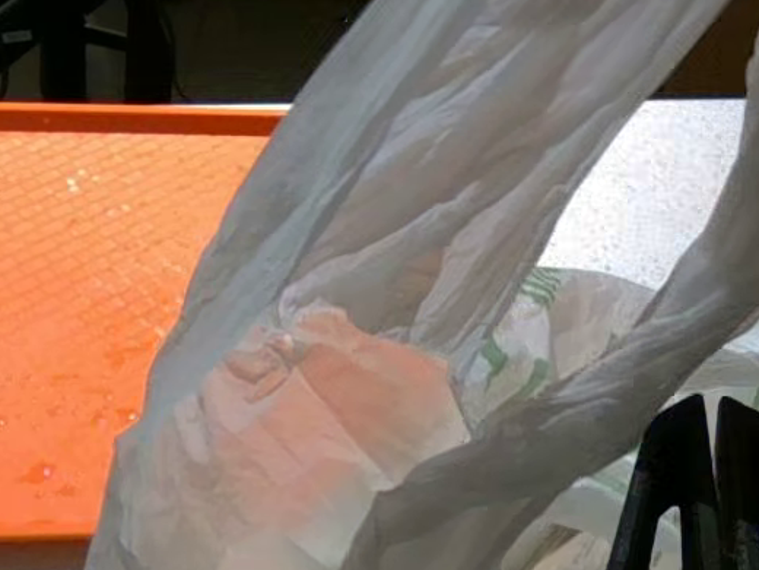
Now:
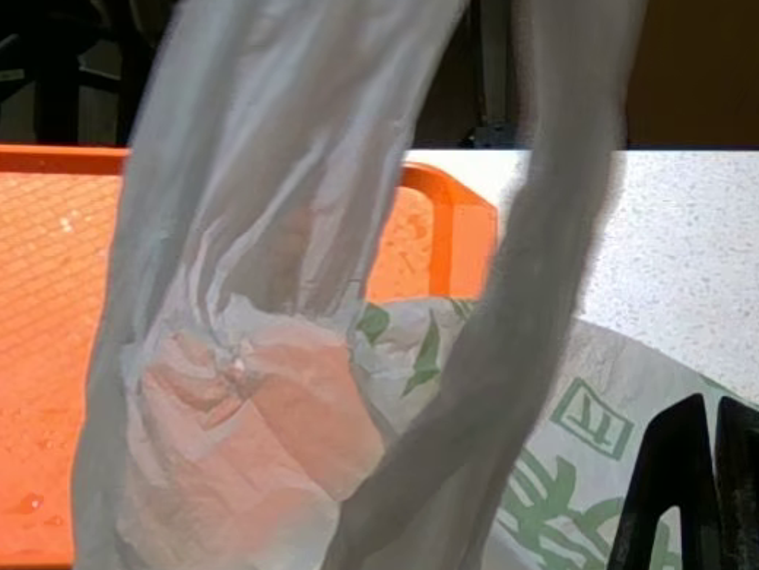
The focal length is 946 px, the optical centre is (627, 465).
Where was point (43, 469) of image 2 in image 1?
[53, 437]
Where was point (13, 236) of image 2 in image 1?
[19, 196]
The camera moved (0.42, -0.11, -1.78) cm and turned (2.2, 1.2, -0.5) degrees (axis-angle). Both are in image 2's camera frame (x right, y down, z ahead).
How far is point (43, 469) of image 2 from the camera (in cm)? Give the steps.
Same point in image 1: (53, 437)
Lens distortion: too large to triangulate
Depth by eye ≈ 42.5 cm
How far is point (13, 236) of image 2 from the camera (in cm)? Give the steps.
Same point in image 1: (19, 196)
Lens distortion: too large to triangulate
Depth by eye ≈ 52.5 cm
